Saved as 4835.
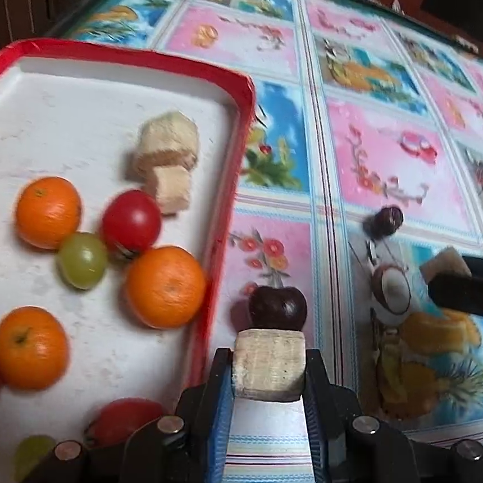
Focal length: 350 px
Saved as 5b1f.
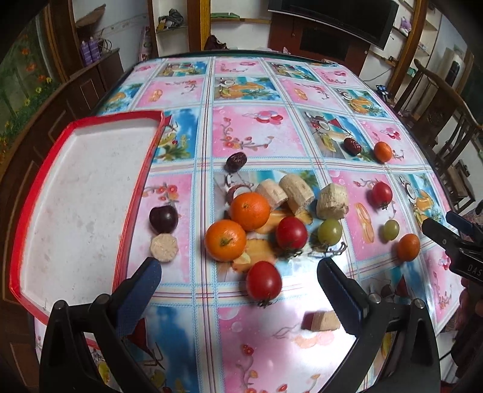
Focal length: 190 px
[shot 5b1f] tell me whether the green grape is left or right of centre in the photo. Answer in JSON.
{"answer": "right"}
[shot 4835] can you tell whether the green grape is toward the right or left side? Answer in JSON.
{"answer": "left"}
